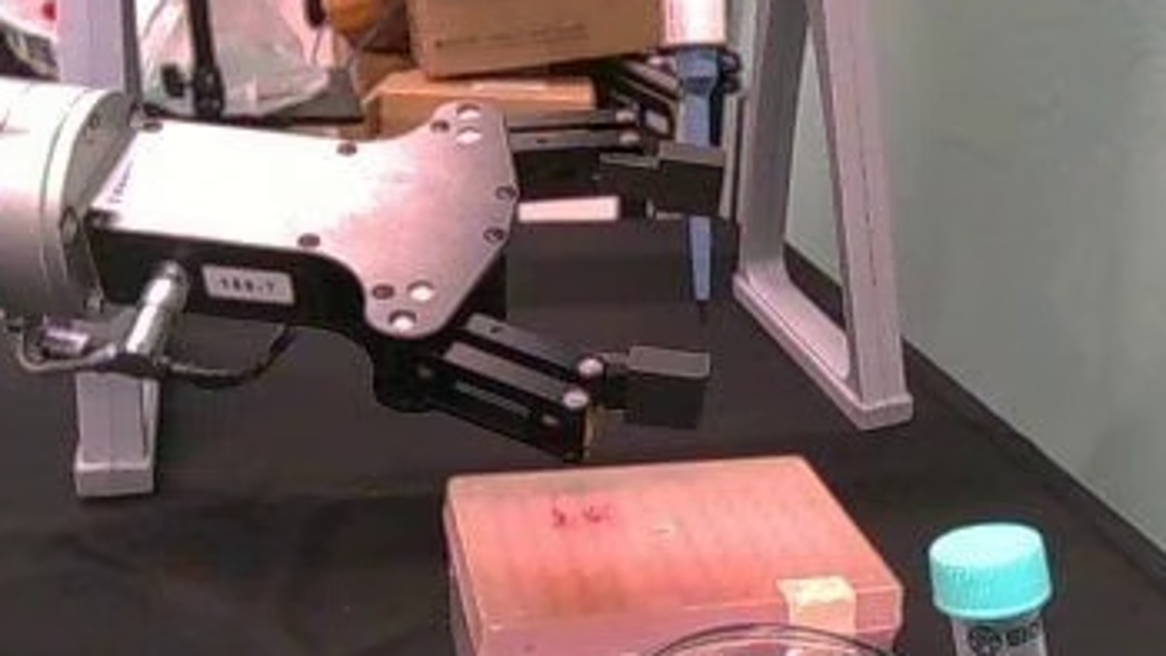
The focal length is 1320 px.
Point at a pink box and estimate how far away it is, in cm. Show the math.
Pixel: (581, 564)
Endpoints: (454, 638), (896, 608)
Size in pixels = sqrt((896 - 454)**2 + (638 - 608)**2) = 443 px
Actual size ~ 12.0 cm
Distance = focal length * actual size / size in pixels = 1320 * 12.0 / 443 = 35.8 cm
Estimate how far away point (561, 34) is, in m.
1.850
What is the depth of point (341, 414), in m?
0.540
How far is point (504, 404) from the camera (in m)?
0.289
